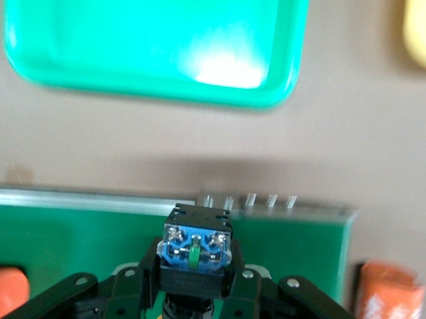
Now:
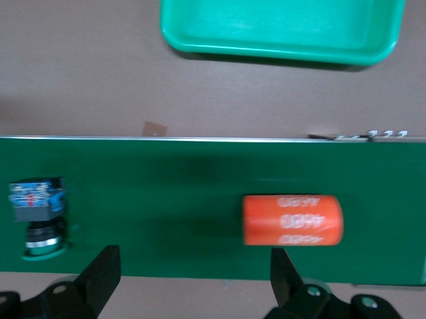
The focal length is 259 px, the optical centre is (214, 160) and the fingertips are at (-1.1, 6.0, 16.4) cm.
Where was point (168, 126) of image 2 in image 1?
[34, 169]
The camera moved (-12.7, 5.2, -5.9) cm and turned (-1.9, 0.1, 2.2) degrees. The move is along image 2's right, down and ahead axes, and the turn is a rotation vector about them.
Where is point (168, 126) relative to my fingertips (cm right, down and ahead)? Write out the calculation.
Match in image 1: (34, 169)
Lens distortion: small
Corrected for the turn = (34, 169) rotated by (1.9, -0.1, -2.2) degrees = (34, 167)
Parallax in x = 34 - 168 = -134 px
Pixels from centre = 34 - 214 = -180 px
Depth = (focal length * move right - pixels from centre * move ahead) / parallax = (259 * (-12.7) - (-180) * (-5.9)) / (-134) = (-3289.3 - 1062) / (-134) = -4351.3 / (-134) = 32.5 cm
Right of the camera = (x - centre x) * depth / focal length = (168 - 214) * 32.5 / 259 = -5.8 cm
Down from the camera = (y - centre y) * depth / focal length = (126 - 160) * 32.5 / 259 = -4.3 cm
Offset = (right, down, depth) - fingertips = (-5.8, -4.3, 32.5) - (-1.1, 6.0, 16.4) = (-4.7, -10.3, 16.1) cm
Between the fingers? no
